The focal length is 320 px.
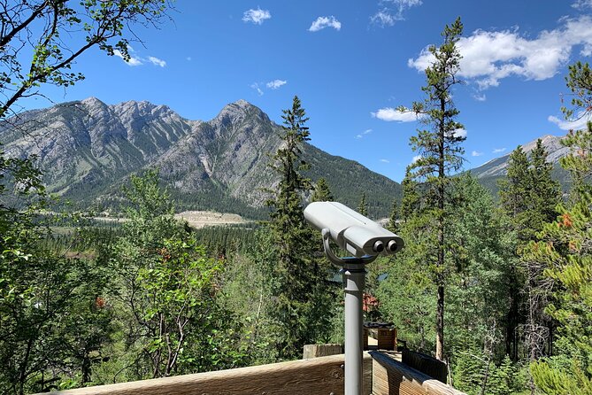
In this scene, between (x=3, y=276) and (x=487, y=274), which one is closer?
(x=3, y=276)

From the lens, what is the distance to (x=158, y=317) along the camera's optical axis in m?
4.15

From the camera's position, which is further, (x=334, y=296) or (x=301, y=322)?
(x=334, y=296)

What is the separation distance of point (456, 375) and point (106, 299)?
13.6m

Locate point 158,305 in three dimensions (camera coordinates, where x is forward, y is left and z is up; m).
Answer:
(3.78, 1.62, -1.28)

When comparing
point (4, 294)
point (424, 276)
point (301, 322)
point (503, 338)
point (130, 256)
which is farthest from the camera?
point (503, 338)

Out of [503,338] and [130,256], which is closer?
[130,256]

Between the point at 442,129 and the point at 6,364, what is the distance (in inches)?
509

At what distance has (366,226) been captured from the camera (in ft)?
3.94

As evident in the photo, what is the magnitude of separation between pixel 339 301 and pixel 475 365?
1258cm

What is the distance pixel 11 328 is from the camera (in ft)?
12.7

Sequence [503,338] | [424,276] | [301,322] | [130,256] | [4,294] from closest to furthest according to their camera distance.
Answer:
[4,294] < [130,256] < [424,276] < [301,322] < [503,338]

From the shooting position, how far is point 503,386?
36.9ft

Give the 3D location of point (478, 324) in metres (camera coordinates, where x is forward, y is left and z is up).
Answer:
(18.20, -10.39, -7.24)

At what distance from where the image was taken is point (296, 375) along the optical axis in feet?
4.85

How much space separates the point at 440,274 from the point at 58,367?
1121cm

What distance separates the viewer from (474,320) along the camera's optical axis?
18.9m

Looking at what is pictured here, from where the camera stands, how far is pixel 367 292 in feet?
92.7

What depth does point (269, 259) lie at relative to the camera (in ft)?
64.5

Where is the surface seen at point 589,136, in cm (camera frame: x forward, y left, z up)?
(656, -603, 124)

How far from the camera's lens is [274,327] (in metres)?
16.4

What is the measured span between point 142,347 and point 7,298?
1649 mm

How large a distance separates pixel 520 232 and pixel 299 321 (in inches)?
585
